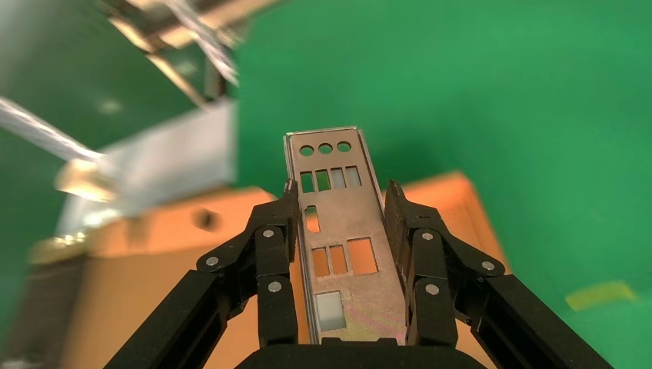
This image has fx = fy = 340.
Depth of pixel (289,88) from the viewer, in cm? 50.7 centimetres
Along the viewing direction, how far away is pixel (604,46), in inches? 14.7 inches
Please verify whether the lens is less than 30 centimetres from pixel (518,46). No
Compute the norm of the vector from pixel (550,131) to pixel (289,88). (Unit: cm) 34.4 centimetres
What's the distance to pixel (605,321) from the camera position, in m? 0.268 metres
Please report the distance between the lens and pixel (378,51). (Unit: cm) 47.2 centimetres
